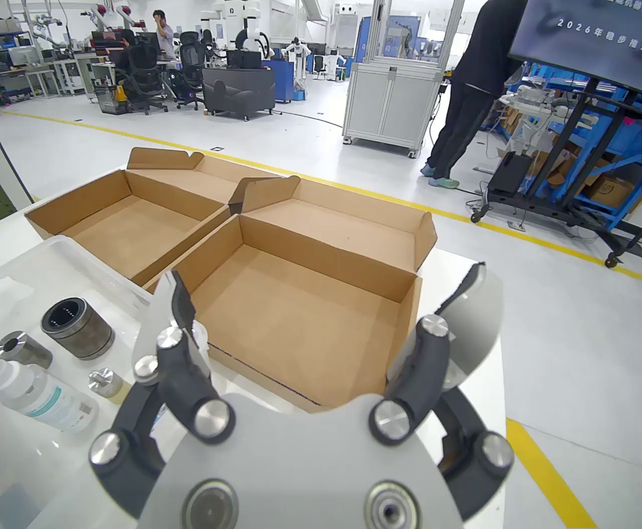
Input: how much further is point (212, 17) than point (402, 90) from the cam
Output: 1.03 m
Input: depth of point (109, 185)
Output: 0.52 m
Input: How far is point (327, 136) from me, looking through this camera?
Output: 2.92 m
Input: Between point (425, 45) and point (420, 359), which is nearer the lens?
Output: point (420, 359)
